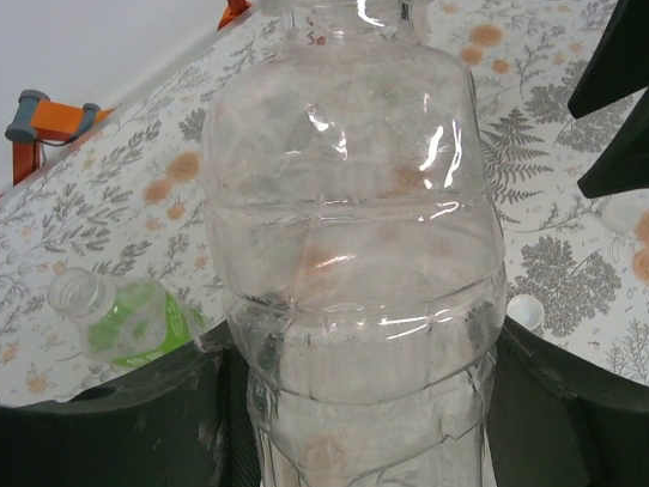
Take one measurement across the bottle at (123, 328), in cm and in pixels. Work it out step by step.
True size ≈ 6.1 cm
Endpoints: (118, 365), (131, 279)
Size in pixels = √((131 - 118)² + (365 - 279)²) = 87 px
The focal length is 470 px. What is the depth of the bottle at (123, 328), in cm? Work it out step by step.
Distance = focal length · true size / size in pixels = 470 · 6.1 / 87 = 33.0 cm
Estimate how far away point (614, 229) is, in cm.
44.0
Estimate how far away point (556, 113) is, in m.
0.507
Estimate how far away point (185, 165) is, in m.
0.518
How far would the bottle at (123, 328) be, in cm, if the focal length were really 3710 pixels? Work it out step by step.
Distance = focal length · true size / size in pixels = 3710 · 6.1 / 87 = 260.1 cm
